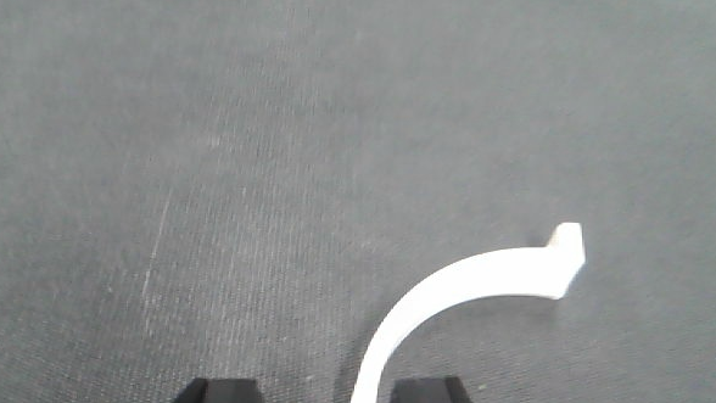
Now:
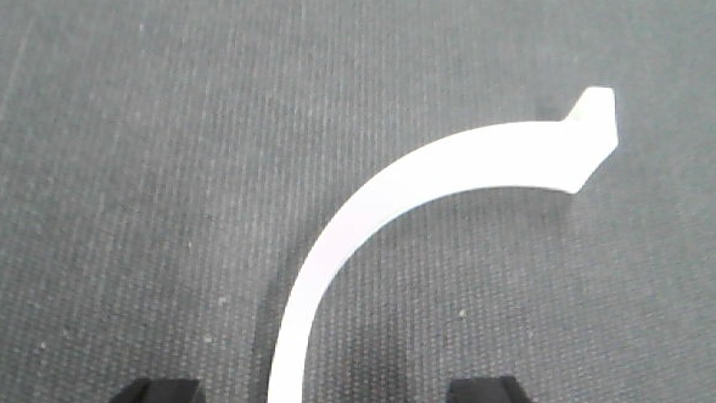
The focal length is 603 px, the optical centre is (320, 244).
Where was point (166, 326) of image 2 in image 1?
[271, 396]
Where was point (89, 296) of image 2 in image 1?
[219, 376]
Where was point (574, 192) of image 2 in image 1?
[558, 298]
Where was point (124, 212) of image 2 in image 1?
[239, 317]
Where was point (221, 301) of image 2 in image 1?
[307, 378]
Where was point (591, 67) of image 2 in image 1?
[565, 207]
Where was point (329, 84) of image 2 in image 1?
[375, 225]
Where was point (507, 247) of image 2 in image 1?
[512, 339]
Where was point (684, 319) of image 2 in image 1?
[652, 391]
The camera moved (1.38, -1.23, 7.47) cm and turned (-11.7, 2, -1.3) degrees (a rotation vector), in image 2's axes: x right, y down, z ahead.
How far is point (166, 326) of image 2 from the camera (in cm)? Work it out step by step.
In image 1: (271, 396)
Lens distortion: small
With the camera's turn undone = (271, 396) rotated by (11.7, -2, 1.3) degrees = (249, 269)
Parallax in x = 249 - 166 = 83 px
Pixels from centre = 249 - 320 = -71 px
Depth = (focal length * move right - pixels from centre * move ahead) / parallax = (603 * 1.38 - (-71) * 7.47) / 83 = (832.14 - (-530.37)) / 83 = 1362.51 / 83 = 16.4 cm
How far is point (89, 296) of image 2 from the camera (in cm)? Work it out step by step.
In image 1: (219, 376)
Lens distortion: small
With the camera's turn undone = (219, 376) rotated by (11.7, -2, 1.3) degrees = (198, 249)
Parallax in x = 198 - 89 = 109 px
Pixels from centre = 198 - 320 = -122 px
Depth = (focal length * move right - pixels from centre * move ahead) / parallax = (603 * 1.38 - (-122) * 7.47) / 109 = (832.14 - (-911.34)) / 109 = 1743.48 / 109 = 16.0 cm
